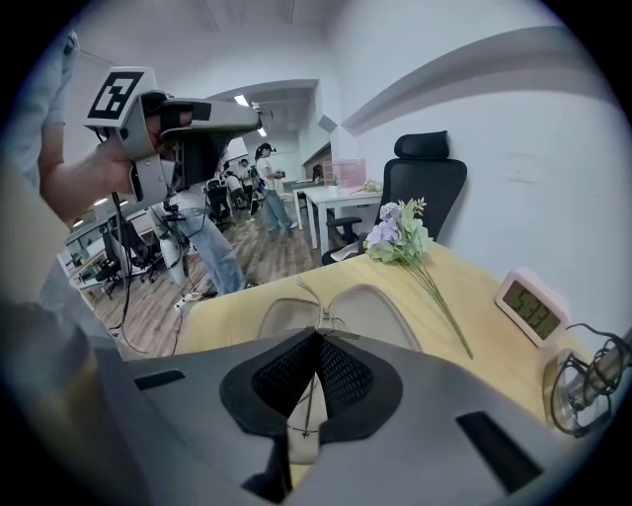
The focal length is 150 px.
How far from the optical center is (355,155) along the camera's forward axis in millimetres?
1516

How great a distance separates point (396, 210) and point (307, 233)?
2.26 m

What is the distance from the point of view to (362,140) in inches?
50.28

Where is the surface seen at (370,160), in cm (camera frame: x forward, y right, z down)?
(125.7, 51.2, -91.0)

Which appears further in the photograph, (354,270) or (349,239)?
(349,239)

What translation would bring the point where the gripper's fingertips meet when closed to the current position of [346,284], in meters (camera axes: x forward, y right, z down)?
(0.151, 0.057, -0.001)

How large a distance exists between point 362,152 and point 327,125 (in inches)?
24.41

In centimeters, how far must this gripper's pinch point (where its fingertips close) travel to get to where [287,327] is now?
9.2

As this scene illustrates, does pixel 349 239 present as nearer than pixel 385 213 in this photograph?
No

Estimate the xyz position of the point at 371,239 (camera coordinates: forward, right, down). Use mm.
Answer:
(293, 110, -31)

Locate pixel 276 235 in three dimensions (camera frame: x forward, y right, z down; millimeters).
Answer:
(2546, -714, -333)

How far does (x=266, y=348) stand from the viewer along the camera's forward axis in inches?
2.93

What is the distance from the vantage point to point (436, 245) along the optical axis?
0.34 m

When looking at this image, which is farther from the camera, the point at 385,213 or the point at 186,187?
the point at 385,213

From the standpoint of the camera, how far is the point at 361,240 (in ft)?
2.29

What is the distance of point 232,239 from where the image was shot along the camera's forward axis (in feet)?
8.47

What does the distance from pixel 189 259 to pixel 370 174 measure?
2.95 meters

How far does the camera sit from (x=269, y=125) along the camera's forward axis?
3.98 metres

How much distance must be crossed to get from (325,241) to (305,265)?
0.67 m

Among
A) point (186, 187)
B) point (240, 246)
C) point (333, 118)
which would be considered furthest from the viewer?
point (240, 246)

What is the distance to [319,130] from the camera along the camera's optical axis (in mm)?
2376

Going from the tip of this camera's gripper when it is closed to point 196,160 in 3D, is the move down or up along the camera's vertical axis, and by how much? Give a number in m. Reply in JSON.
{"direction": "up", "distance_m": 0.163}

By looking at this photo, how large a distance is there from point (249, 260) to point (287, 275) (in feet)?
2.30

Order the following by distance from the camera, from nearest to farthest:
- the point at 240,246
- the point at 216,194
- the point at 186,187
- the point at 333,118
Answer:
the point at 186,187, the point at 333,118, the point at 240,246, the point at 216,194

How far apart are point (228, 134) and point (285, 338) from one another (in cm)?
21.3

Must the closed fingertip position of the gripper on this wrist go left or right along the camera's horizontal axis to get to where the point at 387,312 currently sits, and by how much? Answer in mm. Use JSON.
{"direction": "right", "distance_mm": 80}

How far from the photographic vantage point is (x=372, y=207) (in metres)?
1.29
